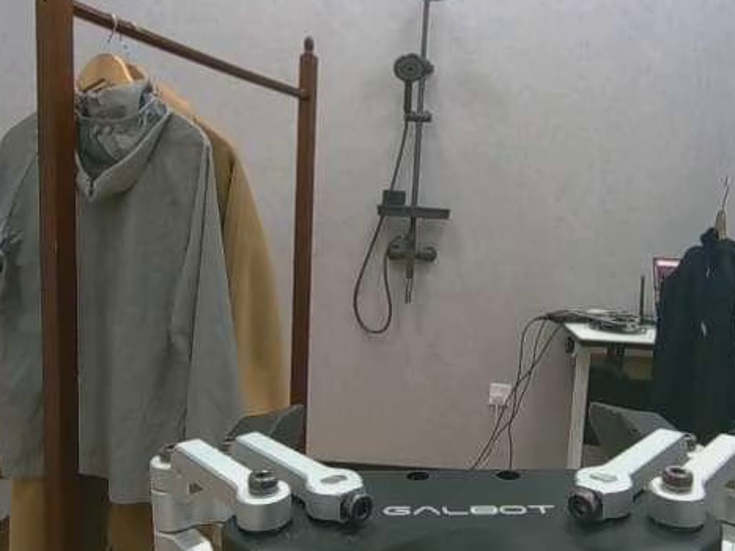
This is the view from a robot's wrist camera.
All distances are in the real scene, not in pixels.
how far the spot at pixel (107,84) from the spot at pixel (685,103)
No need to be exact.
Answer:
The spot at pixel (107,84) and the spot at pixel (685,103) are 7 feet apart.
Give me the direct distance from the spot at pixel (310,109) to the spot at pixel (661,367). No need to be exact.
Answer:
The spot at pixel (310,109) and the spot at pixel (661,367) sit about 4 feet from each other.
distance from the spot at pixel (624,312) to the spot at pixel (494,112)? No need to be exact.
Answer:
The distance of the spot at pixel (624,312) from the spot at pixel (494,112) is about 3 feet.
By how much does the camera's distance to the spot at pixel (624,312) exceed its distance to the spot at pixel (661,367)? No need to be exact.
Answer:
In this image, the spot at pixel (624,312) is behind the spot at pixel (661,367) by roughly 3 feet.
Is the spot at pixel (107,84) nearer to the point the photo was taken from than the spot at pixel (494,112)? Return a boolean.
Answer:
true
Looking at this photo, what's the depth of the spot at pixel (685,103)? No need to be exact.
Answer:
The z-distance from the camera to the spot at pixel (685,103) is 8 feet.
